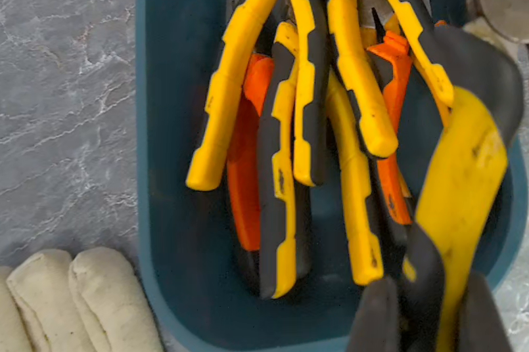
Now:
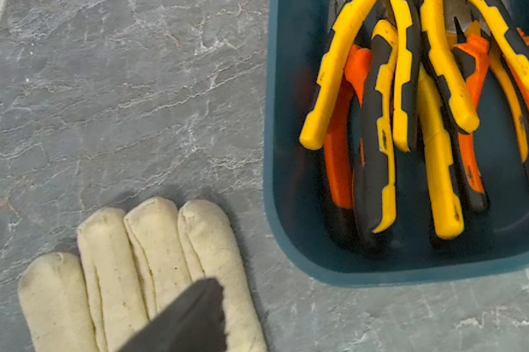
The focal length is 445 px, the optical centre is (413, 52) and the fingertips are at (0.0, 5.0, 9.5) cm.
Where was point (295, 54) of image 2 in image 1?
[184, 72]
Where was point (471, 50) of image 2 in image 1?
[387, 53]
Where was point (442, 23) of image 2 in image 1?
[354, 21]
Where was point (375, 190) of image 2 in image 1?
[270, 249]
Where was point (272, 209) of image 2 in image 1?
[151, 275]
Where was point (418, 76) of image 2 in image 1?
[326, 91]
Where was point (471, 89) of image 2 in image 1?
[389, 102]
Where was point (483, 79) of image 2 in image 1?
[404, 86]
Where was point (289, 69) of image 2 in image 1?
[175, 93]
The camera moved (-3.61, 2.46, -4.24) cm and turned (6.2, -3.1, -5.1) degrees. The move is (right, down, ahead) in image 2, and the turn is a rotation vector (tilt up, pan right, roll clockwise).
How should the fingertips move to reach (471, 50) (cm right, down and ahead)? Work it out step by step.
Same point in image 1: (387, 53)
Lens distortion: small
Without the rotation = (387, 53) rotated by (-6.2, 3.1, 5.1) degrees = (409, 100)
Shift in x = 409 - 471 = -62 px
Pixels from centre = 409 - 413 = -4 px
Depth = (focal length * move right - pixels from centre * move ahead) / shift = (445 * (-3.61) - (-4) * (-4.24)) / (-62) = (-1606.45 - 16.96) / (-62) = -1623.41 / (-62) = 26.2 cm
Right of the camera = (x - centre x) * depth / focal length = (471 - 413) * 26.2 / 445 = 3.4 cm
Down from the camera = (y - centre y) * depth / focal length = (50 - 52) * 26.2 / 445 = -0.1 cm
From the fingertips = (right, down, depth) - fingertips = (3.4, -0.1, 26.2) - (0.0, 5.0, 9.5) = (3.4, -5.1, 16.7) cm
If I closed now, would that point be between the fingertips? no
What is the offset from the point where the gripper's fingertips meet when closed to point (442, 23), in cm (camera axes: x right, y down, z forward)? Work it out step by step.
Same point in image 1: (354, 21)
Lens distortion: small
Without the rotation = (354, 21) rotated by (-6.2, 3.1, 5.1) degrees = (379, 65)
Shift in x = 379 - 442 = -63 px
Pixels from centre = 379 - 413 = -34 px
Depth = (focal length * move right - pixels from centre * move ahead) / shift = (445 * (-3.61) - (-34) * (-4.24)) / (-63) = (-1606.45 - 144.16) / (-63) = -1750.61 / (-63) = 27.8 cm
Right of the camera = (x - centre x) * depth / focal length = (442 - 413) * 27.8 / 445 = 1.8 cm
Down from the camera = (y - centre y) * depth / focal length = (23 - 52) * 27.8 / 445 = -1.8 cm
From the fingertips = (right, down, depth) - fingertips = (1.8, -1.8, 27.8) - (0.0, 5.0, 9.5) = (1.8, -6.8, 18.3) cm
If I closed now, would that point be between the fingertips? no
